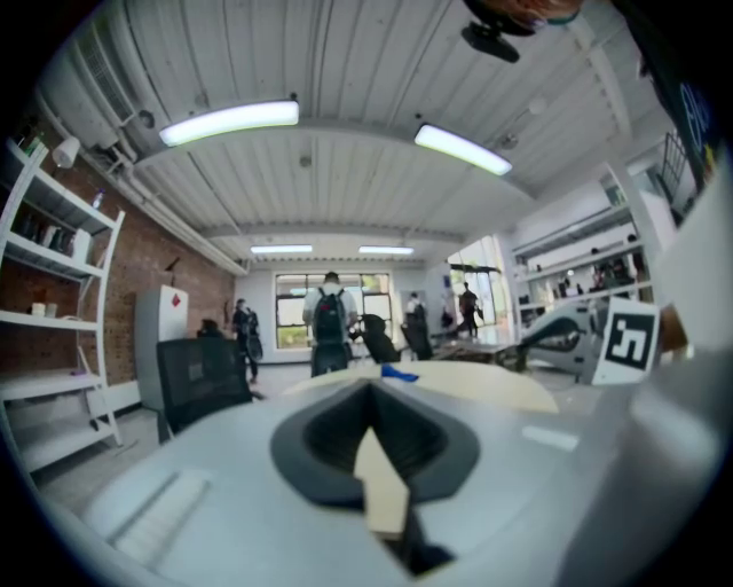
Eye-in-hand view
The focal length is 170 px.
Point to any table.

<481, 382>

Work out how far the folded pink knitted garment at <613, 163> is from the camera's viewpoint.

I can't answer that: there isn't a folded pink knitted garment in the photo.

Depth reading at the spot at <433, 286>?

approximately 5.48m

